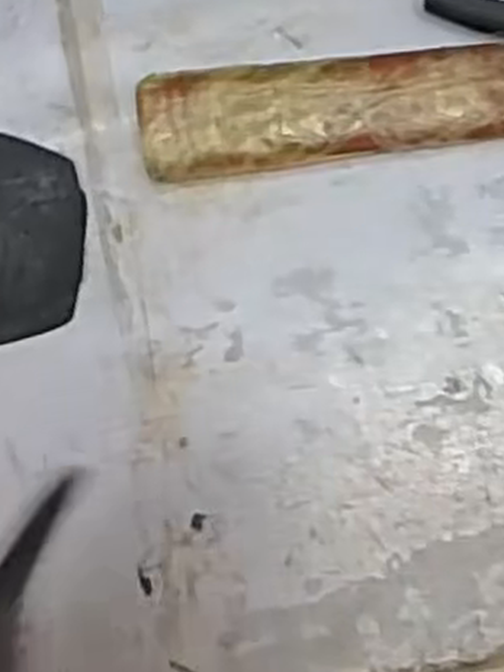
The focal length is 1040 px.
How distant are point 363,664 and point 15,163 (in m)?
0.227

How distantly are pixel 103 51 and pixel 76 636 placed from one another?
220mm

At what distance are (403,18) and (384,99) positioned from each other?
0.138 ft

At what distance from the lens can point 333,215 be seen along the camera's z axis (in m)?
0.404

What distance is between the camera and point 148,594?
39.5 centimetres

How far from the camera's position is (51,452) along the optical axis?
0.393m

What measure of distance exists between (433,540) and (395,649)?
42 millimetres

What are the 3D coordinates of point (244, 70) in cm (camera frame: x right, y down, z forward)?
(-0.3, -10.1, 38.9)

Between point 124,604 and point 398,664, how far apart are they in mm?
104

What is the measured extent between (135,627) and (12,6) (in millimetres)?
240

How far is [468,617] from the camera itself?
0.403 metres

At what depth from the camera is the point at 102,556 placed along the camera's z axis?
394 mm

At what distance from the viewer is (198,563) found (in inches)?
15.63

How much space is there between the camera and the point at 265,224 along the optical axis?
403 mm

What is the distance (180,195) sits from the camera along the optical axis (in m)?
0.402

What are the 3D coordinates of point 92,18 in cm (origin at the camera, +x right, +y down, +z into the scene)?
(-6.3, -12.5, 39.9)

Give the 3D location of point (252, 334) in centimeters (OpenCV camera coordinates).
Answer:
(0.0, -0.1, 40.1)

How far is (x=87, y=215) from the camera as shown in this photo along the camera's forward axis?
397 mm
